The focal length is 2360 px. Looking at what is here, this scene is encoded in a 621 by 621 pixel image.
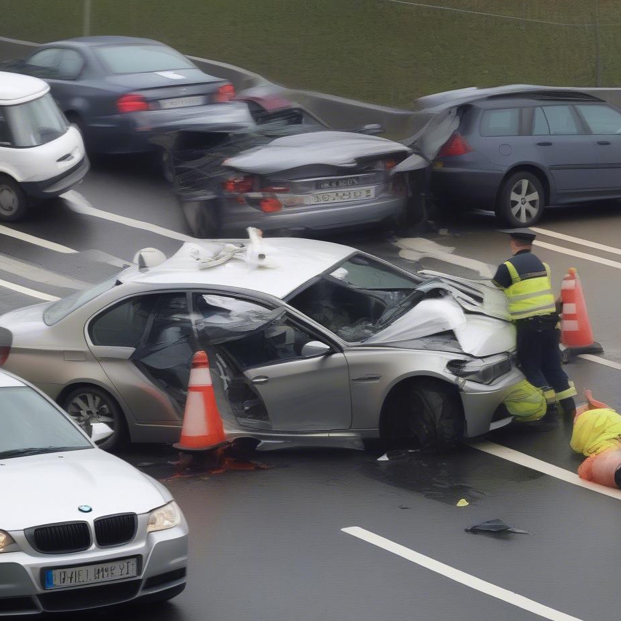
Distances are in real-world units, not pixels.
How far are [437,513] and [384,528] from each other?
2.00 ft

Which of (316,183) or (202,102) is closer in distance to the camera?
(316,183)

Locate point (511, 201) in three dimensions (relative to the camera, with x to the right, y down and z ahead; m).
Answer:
(2.49, -1.35, 29.26)

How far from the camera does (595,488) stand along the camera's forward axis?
16152 millimetres

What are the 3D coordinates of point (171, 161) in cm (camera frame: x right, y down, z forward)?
(-167, -179, 2844)

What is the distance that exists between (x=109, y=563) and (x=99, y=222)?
738 inches

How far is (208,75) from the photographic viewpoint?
1278 inches

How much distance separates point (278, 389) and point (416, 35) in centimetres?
3722

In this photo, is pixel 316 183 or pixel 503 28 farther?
pixel 503 28

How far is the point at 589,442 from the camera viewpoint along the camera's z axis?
667 inches

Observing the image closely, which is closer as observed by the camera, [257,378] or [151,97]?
[257,378]

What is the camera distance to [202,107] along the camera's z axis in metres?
31.2

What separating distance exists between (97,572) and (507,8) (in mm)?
49258

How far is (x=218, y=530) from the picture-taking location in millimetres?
15079

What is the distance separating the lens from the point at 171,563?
11970mm

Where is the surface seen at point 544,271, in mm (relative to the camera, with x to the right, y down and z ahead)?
(1862, -311, 18803)

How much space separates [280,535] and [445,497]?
158cm

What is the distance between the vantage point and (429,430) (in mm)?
17093

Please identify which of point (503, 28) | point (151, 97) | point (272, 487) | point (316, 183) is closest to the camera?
point (272, 487)

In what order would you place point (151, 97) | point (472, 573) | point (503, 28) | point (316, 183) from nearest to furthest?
point (472, 573), point (316, 183), point (151, 97), point (503, 28)

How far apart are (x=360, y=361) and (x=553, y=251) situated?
11536 millimetres

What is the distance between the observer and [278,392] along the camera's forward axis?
1719 cm

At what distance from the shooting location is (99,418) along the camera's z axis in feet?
59.8
